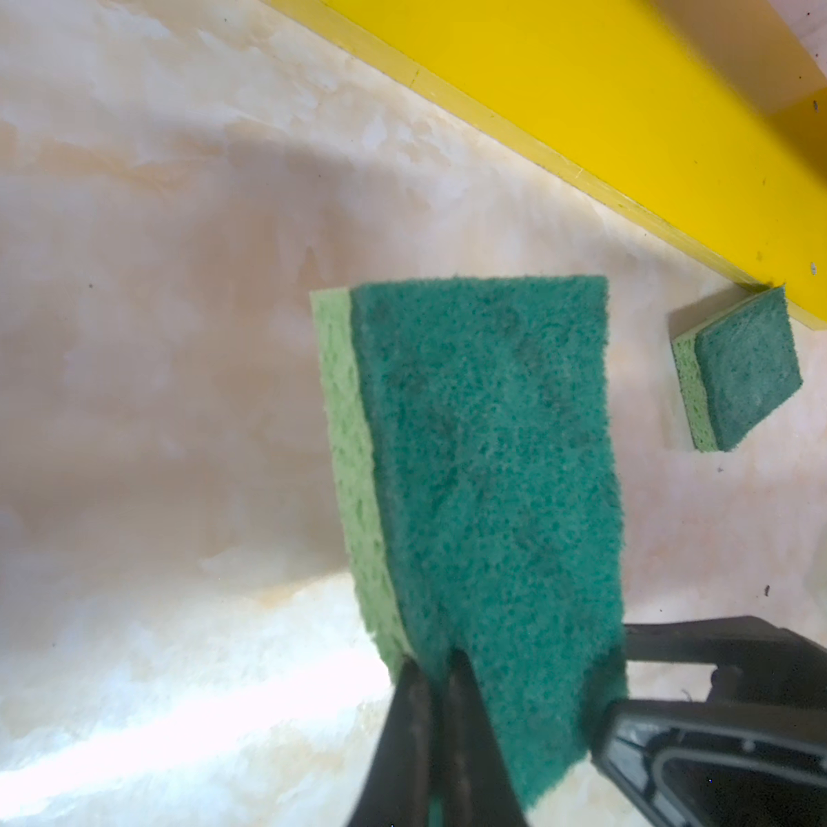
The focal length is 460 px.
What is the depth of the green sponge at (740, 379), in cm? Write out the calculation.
True span ≈ 7.1 cm
Edge pixels: (725, 311), (752, 428)
Span in pixels = √((752 - 725)² + (428 - 311)²) = 120 px
Distance = focal length × true span / span in pixels = 460 × 7.1 / 120 = 27.2 cm
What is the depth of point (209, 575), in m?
0.145
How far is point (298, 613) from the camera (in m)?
0.159
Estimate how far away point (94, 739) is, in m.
0.129
